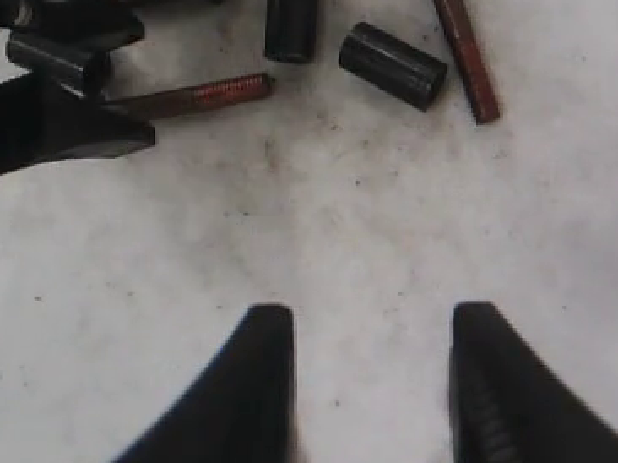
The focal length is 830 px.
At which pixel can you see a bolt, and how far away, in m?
[446,10], 0.269 m

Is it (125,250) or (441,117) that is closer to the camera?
(441,117)

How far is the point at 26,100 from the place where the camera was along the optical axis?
0.737 feet

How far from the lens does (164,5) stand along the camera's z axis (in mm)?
310

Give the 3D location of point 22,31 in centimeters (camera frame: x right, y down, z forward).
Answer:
(-10.5, -7.4, 30.7)

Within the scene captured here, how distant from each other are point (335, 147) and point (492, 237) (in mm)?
63

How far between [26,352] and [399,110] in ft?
0.556

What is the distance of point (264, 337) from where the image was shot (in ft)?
0.345

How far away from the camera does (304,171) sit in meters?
0.296

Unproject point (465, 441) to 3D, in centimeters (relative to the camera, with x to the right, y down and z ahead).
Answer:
(2.0, 2.7, 10.9)

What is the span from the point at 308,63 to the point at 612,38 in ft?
0.346

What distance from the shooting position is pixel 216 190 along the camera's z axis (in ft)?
1.006

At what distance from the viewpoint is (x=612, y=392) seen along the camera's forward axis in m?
0.268

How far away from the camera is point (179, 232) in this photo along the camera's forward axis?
312mm

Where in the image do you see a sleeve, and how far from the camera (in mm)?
[392,65], 270 mm

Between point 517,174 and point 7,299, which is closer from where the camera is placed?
point 517,174

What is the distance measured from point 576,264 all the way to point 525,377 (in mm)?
186

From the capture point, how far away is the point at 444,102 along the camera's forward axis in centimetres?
27.9
